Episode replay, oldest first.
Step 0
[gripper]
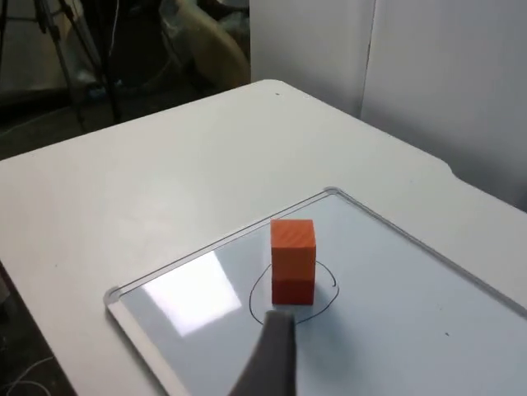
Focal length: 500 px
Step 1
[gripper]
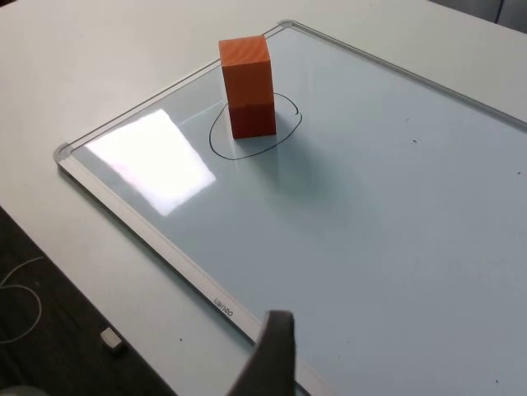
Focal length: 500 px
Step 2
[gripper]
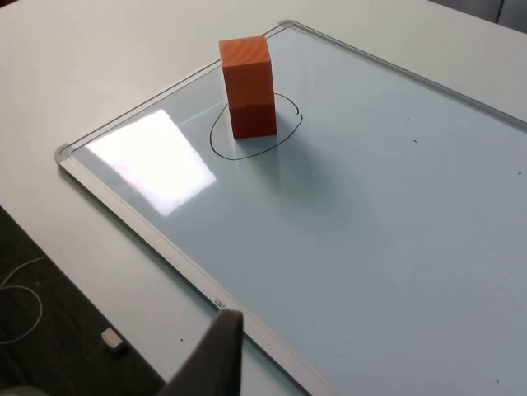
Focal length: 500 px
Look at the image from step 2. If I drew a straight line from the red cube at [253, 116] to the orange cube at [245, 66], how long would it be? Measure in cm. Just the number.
6.5
